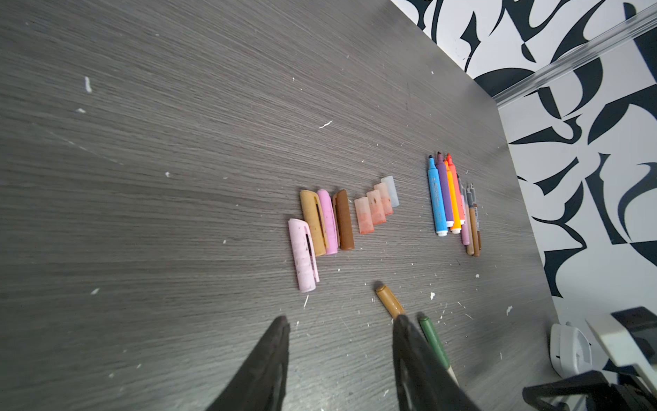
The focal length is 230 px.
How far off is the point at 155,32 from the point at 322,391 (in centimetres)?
29.7

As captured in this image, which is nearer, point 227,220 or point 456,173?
point 227,220

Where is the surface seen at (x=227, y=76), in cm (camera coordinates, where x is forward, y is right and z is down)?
(21.2, -9.0, -10.9)

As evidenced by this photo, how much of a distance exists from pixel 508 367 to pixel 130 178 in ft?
1.74

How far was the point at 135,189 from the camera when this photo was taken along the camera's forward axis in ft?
0.52

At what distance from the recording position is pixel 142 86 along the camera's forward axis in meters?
0.17

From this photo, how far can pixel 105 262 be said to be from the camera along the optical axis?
0.14 metres

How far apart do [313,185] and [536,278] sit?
24.21 inches

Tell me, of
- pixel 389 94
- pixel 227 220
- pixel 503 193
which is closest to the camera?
pixel 227 220

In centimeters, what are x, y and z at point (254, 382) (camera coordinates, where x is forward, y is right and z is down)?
(6.5, -2.0, 4.4)

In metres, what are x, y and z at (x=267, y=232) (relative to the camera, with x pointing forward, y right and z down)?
(0.199, -0.050, 0.021)

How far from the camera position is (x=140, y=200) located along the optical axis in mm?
157

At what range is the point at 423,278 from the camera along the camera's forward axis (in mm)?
299

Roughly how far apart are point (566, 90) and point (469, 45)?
32.6cm

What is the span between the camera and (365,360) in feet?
0.73

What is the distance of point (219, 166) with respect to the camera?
0.19 meters

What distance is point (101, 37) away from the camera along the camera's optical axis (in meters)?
0.17

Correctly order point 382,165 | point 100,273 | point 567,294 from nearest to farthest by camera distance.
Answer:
point 100,273
point 382,165
point 567,294

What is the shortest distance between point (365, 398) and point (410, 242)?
0.16 m

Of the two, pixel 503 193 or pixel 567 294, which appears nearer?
pixel 503 193

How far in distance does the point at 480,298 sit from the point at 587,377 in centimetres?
13.4

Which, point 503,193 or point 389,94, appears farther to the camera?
point 503,193

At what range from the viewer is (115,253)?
145mm
